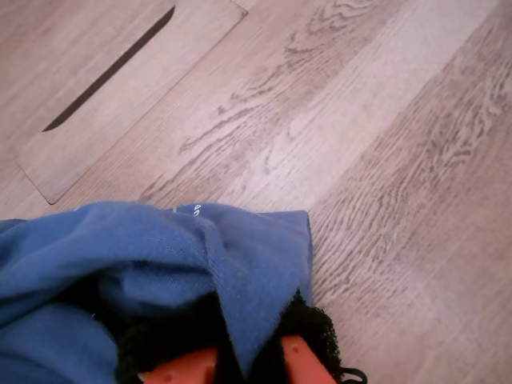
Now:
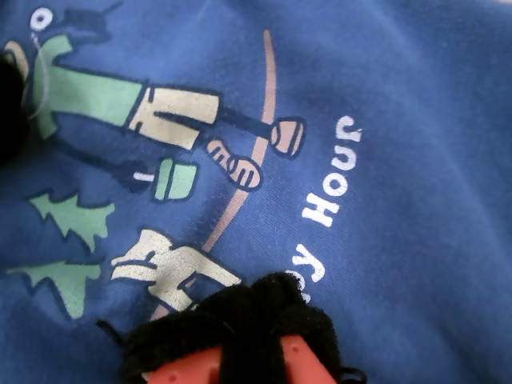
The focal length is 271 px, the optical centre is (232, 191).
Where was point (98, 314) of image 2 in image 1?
out of view
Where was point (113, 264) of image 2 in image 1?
out of view
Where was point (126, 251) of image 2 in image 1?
out of view
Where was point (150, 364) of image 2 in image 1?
on the gripper
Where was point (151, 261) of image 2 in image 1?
out of view
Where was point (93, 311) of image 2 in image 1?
out of view
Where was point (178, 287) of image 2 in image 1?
out of view
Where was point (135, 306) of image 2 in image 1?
out of view
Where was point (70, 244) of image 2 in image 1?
out of view
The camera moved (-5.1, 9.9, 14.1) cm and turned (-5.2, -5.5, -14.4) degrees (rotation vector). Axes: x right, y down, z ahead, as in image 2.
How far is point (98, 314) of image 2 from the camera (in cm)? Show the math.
Same point in image 1: out of view, so can't triangulate
Depth by eye ≈ 11.1 cm
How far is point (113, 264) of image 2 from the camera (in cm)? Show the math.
Same point in image 1: out of view, so can't triangulate
Depth by eye ≈ 11.3 cm
